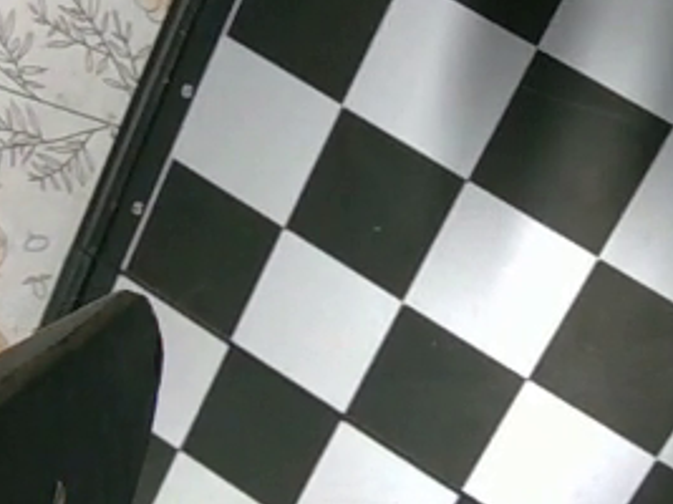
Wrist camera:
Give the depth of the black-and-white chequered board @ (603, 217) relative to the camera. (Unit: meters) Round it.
0.25

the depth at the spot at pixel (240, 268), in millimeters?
287

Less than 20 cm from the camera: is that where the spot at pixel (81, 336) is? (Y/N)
Y

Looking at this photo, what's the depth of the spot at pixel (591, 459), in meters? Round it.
0.26

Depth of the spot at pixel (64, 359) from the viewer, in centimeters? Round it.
12

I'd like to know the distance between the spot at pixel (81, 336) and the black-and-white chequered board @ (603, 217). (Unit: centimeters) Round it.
15

